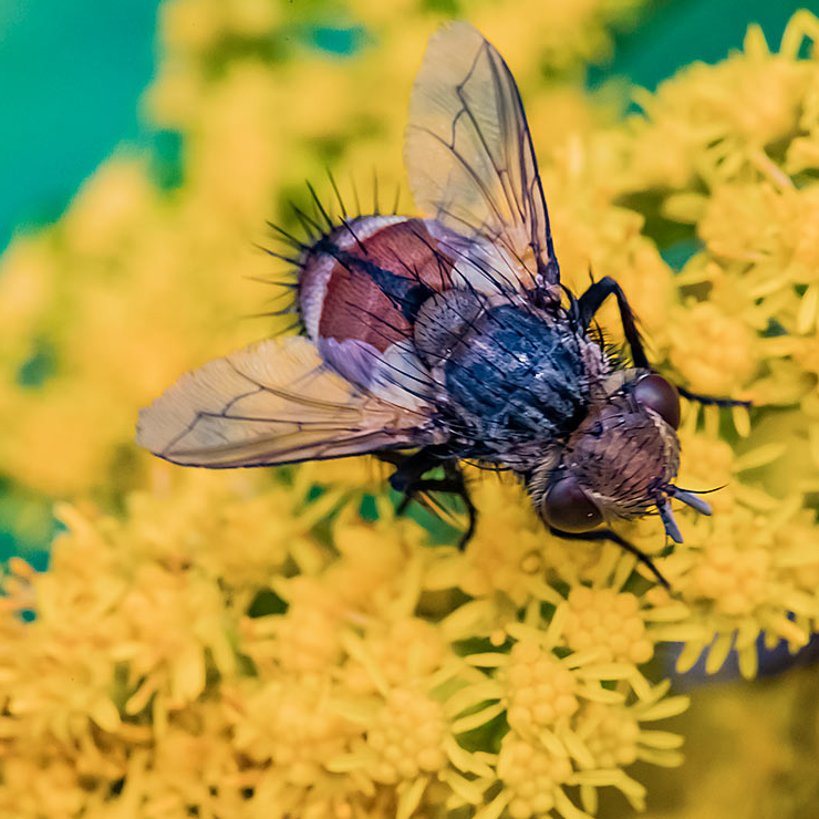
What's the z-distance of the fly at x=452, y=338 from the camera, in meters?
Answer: 0.044 m
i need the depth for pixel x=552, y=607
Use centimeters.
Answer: 4.5 cm
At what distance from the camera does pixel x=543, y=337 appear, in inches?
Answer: 1.7 in
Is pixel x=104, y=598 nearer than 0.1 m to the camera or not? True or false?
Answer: true
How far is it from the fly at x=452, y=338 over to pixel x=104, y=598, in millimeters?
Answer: 12 mm
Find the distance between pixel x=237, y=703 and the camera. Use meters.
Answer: 0.046 m
